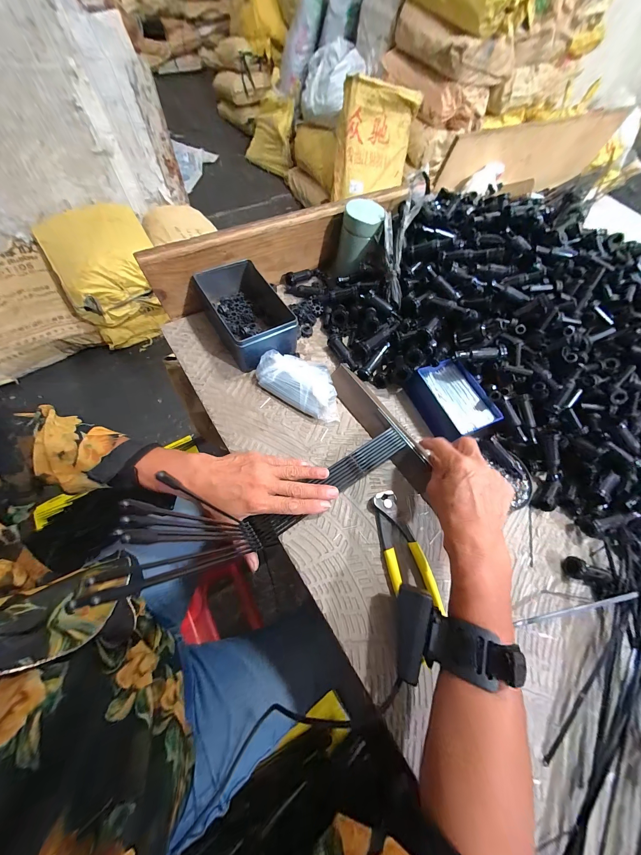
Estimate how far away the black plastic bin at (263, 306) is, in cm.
41.3
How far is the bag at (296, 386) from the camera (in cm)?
38.3
